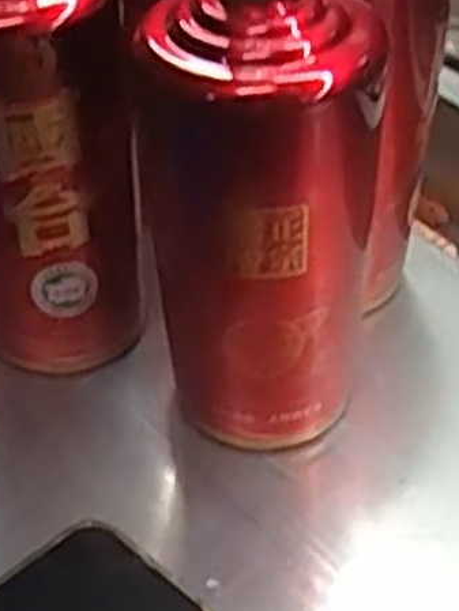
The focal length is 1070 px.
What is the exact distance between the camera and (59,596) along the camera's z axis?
0.383 m

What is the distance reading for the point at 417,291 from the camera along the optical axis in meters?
0.516

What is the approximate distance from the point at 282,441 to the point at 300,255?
0.101 m

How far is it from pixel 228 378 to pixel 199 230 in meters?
0.062

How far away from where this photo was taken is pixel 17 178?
41.1 cm

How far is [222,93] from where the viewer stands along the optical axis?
356 mm

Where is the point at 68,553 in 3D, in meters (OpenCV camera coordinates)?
(-0.061, 0.094, 0.401)

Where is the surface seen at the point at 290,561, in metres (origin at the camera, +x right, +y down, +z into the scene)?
(0.024, 0.098, 0.404)

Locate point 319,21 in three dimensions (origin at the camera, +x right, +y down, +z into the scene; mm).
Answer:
(28, -88, 352)

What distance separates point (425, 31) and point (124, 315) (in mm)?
175

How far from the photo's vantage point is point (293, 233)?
0.369 m

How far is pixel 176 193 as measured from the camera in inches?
15.83

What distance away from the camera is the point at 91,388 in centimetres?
49.2

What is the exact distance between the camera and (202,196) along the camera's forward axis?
15.56 inches

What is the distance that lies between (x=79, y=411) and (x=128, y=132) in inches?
5.20

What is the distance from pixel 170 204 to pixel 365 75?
0.091 meters

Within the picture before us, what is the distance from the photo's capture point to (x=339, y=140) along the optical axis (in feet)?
1.193
